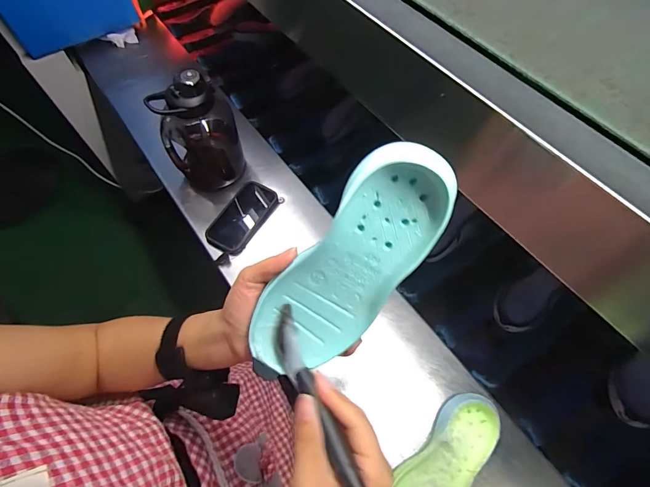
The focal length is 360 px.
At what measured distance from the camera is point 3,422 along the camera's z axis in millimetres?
237

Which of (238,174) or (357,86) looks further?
(238,174)

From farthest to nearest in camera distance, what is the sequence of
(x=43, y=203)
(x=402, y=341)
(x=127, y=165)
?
(x=43, y=203)
(x=127, y=165)
(x=402, y=341)

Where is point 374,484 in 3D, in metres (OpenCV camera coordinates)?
(0.031, 0.153, 0.228)

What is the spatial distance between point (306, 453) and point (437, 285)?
554 millimetres

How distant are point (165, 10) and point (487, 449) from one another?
5.044 feet

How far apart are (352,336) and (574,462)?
0.546 metres

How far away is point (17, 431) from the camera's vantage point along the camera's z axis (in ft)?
0.785

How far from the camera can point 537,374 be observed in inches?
25.71

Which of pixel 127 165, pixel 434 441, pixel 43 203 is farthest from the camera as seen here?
pixel 43 203

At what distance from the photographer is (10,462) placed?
217 mm

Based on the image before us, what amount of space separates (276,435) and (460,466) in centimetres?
27.0

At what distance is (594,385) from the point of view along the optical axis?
65.2cm

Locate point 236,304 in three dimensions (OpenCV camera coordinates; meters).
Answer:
(-0.076, 0.052, 0.307)

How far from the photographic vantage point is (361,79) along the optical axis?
0.435 meters

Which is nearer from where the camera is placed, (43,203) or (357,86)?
(357,86)

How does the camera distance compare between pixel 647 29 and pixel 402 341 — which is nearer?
pixel 647 29

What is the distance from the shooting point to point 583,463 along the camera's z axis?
0.582 metres

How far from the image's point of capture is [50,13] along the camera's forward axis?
94.2 centimetres

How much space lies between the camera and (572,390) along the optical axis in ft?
2.134

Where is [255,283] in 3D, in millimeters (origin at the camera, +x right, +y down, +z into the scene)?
(-58, 34, 303)

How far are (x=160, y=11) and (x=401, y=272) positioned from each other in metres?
1.415

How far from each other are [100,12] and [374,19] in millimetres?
1012
